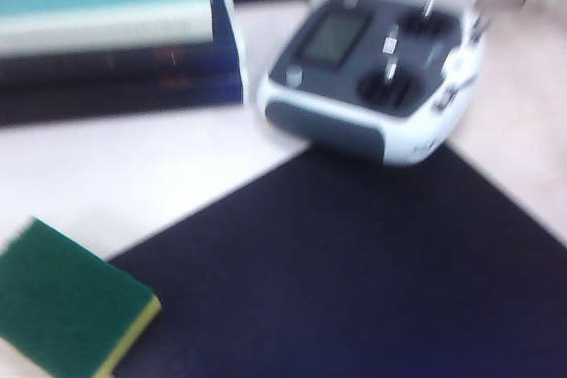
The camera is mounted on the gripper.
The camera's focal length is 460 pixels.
Q: How long would the cleaning sponge be if I held it up to a ruler, in centimetres?
A: 10.1cm
